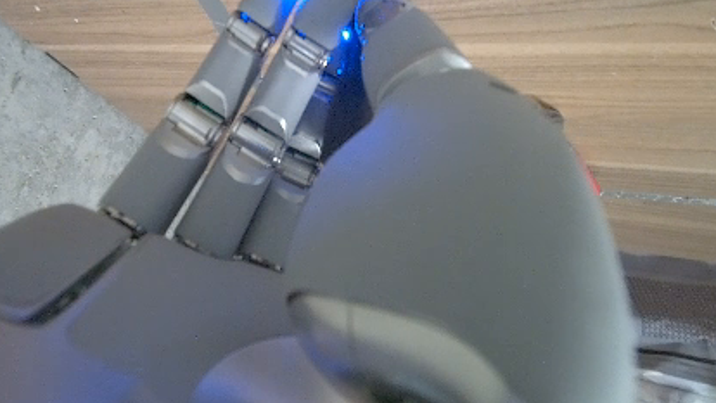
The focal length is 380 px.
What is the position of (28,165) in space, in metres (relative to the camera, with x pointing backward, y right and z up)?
(-0.337, -0.334, 0.033)

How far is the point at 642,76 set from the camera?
0.951ft

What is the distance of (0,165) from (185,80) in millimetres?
190

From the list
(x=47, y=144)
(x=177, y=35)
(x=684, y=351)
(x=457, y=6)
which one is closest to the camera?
(x=457, y=6)

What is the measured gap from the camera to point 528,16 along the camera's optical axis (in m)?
0.244

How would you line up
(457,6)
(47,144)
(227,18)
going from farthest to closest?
(47,144), (227,18), (457,6)

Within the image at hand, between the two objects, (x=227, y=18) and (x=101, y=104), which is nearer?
(x=227, y=18)

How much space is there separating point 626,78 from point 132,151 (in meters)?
0.526

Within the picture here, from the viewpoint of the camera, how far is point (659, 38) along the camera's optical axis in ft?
0.839

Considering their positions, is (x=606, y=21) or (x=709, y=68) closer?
(x=606, y=21)

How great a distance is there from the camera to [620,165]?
42.2cm

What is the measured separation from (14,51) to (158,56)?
0.143 m

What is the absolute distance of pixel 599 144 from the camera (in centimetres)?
38.8

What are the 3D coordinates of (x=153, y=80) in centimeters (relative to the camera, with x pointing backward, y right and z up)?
(-35.9, -21.2, 11.5)

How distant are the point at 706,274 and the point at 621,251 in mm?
107

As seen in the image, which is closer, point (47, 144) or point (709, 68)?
point (709, 68)

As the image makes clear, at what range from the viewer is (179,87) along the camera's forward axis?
36.7cm

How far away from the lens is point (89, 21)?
0.917 ft

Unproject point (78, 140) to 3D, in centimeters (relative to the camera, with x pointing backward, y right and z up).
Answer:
(-39.3, -32.4, 6.4)

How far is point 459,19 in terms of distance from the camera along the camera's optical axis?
25.0 centimetres

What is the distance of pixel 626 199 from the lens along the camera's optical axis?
509 mm

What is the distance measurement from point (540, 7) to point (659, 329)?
23.15 inches

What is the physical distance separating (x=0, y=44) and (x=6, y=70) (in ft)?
0.071
